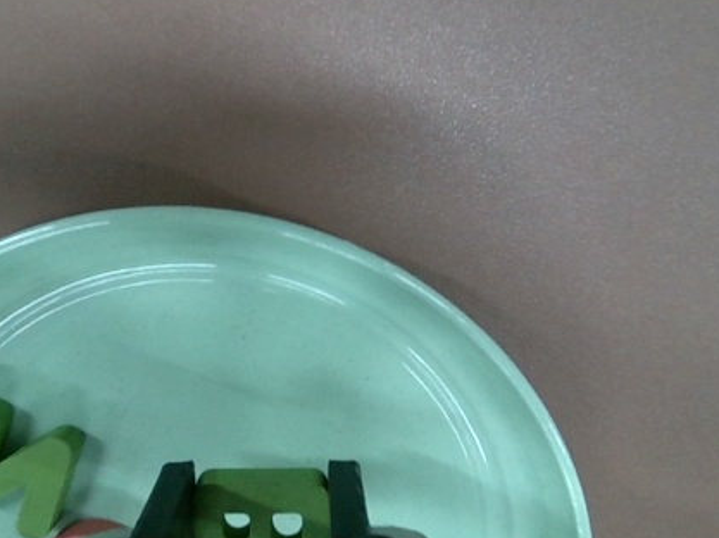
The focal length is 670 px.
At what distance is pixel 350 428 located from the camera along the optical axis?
177mm

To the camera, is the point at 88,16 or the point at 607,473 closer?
the point at 88,16

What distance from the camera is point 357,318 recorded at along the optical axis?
0.169 meters

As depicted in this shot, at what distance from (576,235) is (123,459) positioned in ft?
0.433

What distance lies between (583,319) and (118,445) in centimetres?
12.7

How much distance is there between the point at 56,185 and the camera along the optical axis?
161 mm

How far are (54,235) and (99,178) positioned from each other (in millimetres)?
26

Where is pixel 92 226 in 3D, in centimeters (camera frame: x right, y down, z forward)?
(-5.8, -0.9, 14.1)

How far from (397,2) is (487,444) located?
112 millimetres

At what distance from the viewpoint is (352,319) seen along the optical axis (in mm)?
169

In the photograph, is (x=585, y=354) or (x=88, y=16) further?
(x=585, y=354)

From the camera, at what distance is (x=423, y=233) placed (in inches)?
6.68

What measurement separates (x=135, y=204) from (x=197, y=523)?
0.077 metres

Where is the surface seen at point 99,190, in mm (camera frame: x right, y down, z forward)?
(-65, -20, 162)

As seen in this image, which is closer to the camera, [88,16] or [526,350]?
[88,16]

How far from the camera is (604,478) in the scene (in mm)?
188

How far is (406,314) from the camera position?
16.1 cm

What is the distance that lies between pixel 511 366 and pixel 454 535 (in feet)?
0.194

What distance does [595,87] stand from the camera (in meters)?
0.164

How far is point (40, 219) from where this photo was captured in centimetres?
16.3

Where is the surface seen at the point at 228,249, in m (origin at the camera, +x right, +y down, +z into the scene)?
(-0.031, -0.005, 0.155)
